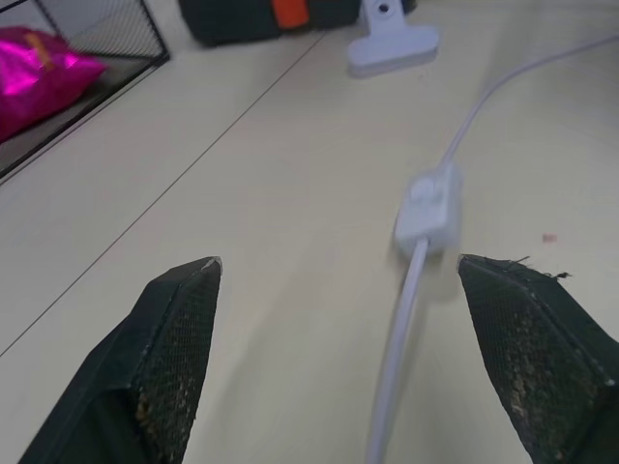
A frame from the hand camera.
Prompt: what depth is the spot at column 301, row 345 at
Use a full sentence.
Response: From the lens, the spot at column 301, row 345 is about 0.166m away.

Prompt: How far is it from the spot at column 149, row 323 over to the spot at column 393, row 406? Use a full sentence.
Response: Going straight from the spot at column 149, row 323 to the spot at column 393, row 406 covers 0.101m.

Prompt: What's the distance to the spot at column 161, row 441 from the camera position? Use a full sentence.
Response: The depth of the spot at column 161, row 441 is 0.064m.

